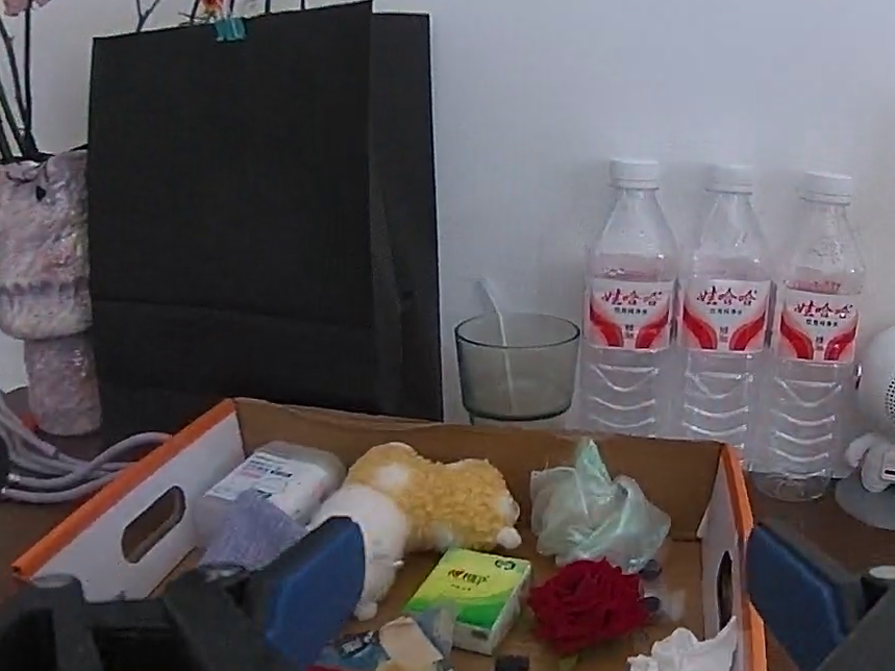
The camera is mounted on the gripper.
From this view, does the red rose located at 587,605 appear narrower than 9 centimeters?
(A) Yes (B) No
A
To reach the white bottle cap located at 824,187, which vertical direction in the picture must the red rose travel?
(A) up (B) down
A
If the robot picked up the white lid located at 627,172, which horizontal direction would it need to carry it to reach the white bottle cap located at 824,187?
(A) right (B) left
A
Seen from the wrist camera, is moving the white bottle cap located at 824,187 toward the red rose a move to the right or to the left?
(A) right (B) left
B
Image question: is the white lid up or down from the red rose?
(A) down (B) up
B
